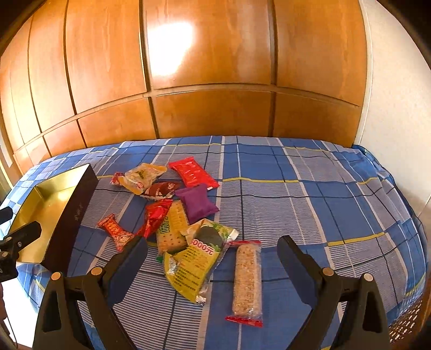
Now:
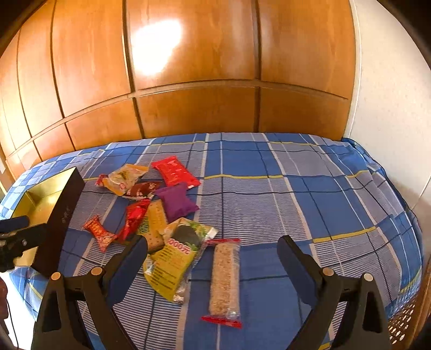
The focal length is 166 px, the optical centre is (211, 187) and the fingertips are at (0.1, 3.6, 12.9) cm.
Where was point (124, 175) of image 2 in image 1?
[141, 174]
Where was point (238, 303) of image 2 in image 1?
[260, 303]
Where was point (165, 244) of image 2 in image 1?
[188, 244]
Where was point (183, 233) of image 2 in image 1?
[207, 233]
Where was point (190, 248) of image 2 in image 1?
[213, 249]
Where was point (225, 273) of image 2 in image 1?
[249, 273]
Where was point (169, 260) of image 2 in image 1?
[193, 261]
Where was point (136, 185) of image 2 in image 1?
[154, 184]
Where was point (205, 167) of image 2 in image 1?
[223, 169]
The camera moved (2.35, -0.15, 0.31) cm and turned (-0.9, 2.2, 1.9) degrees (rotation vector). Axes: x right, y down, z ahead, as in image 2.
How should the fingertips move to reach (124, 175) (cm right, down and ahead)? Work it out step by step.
In image 1: (141, 174)
Lens distortion: too large to triangulate
Estimated depth ≈ 28.9 cm
Right of the camera ≈ -17.0 cm
Down from the camera ≈ -2.3 cm
From the fingertips = (right, down, depth) − fingertips = (-17.0, -2.3, 28.9) − (0.1, 3.6, 12.9) = (-17.1, -5.9, 16.0) cm
Between the fingers? no
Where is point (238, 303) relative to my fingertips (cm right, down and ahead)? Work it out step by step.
In image 1: (260, 303)
Lens distortion: too large to triangulate
Estimated depth ≈ 14.0 cm
Right of the camera ≈ 2.8 cm
Down from the camera ≈ 12.1 cm
From the fingertips = (right, down, depth) − fingertips = (2.8, 12.1, 14.0) − (0.1, 3.6, 12.9) = (2.7, 8.5, 1.1) cm
Between the fingers? no
